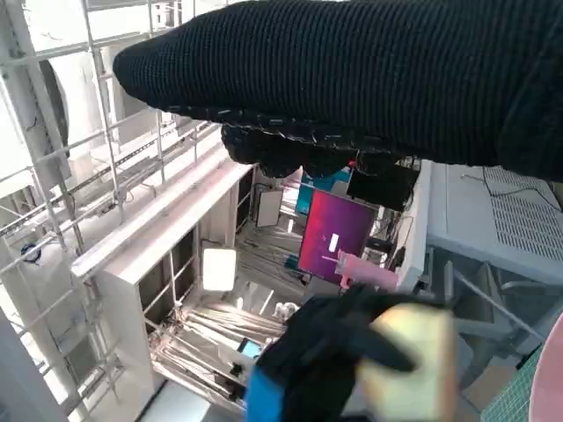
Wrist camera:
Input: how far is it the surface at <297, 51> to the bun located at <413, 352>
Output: 0.158m
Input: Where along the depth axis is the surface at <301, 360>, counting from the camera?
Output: 0.196m
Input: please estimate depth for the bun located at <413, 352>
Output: 0.184m
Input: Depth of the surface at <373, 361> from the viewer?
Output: 0.184m
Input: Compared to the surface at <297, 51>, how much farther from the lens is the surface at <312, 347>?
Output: 0.090m
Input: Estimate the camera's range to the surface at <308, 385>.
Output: 0.196m
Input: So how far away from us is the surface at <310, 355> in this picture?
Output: 0.196m
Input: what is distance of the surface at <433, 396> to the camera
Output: 0.173m
